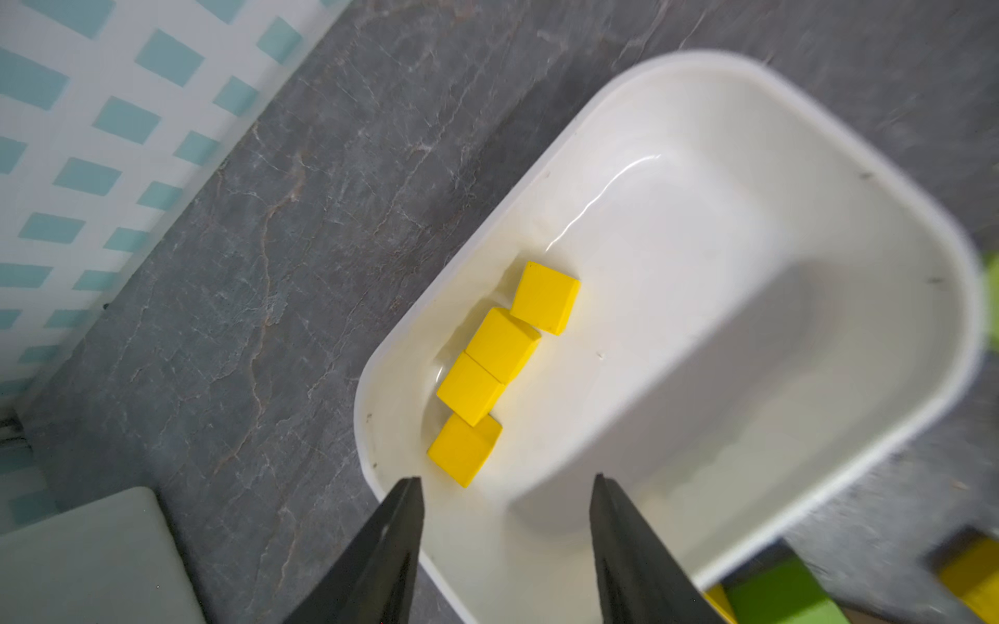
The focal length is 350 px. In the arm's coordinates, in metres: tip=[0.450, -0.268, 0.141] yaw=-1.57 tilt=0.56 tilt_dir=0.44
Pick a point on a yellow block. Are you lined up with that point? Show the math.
Yellow block: at (546, 291)
Spot straight below the gripper: (556, 396)
Gap right in the image ≈ -0.001 m
Gap up in the image ≈ 0.059 m
Image right, in the arm's axes = (cos(yaw), sin(yaw)) = (cos(-1.57), sin(-1.57)) = (0.001, -1.000)
Image up, in the arm's axes = (-sin(yaw), cos(yaw)) = (1.000, 0.001)
Move = gap right × image right + gap up × image up = -0.001 × (0.001, -1.000) + 0.059 × (1.000, 0.001) = (0.059, 0.001) m
Goal = tip + move = (0.450, -0.268) + (0.059, 0.001) = (0.509, -0.267) m
Distance to move = √(0.059² + 0.001²) = 0.059 m
Lined up (within 0.02 m)? 0.059 ≥ 0.02, so no
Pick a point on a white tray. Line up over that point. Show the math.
White tray: at (771, 339)
Spot straight below the gripper: (556, 396)
Gap right in the image ≈ 0.114 m
Gap up in the image ≈ 0.034 m
Image right, in the arm's axes = (cos(yaw), sin(yaw)) = (cos(-1.57), sin(-1.57)) = (0.001, -1.000)
Image up, in the arm's axes = (-sin(yaw), cos(yaw)) = (1.000, 0.001)
Move = gap right × image right + gap up × image up = 0.114 × (0.001, -1.000) + 0.034 × (1.000, 0.001) = (0.034, -0.114) m
Goal = tip + move = (0.450, -0.268) + (0.034, -0.114) = (0.484, -0.382) m
Distance to move = √(0.034² + (-0.114)²) = 0.119 m
Lined up to begin with (within 0.02 m)? 0.119 ≥ 0.02, so no
